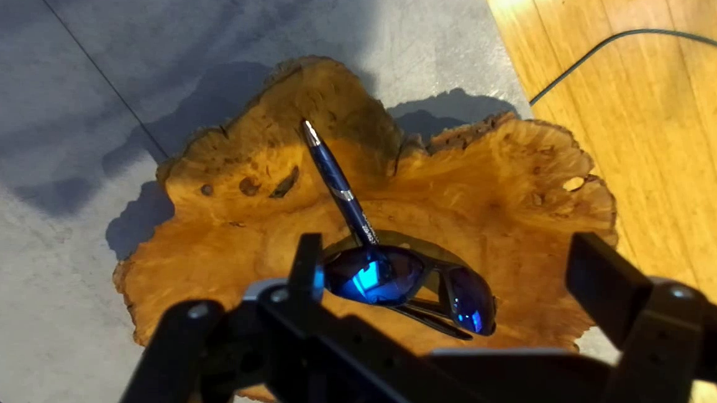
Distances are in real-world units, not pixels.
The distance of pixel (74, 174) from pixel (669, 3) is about 132 cm.
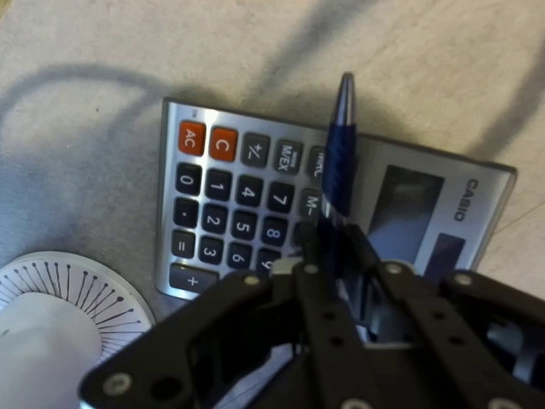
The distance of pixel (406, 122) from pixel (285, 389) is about 13 cm.
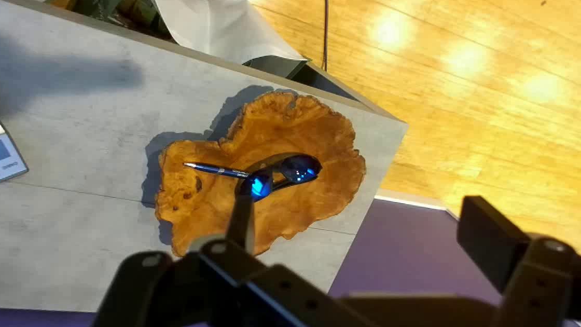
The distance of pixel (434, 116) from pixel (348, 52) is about 56 cm.
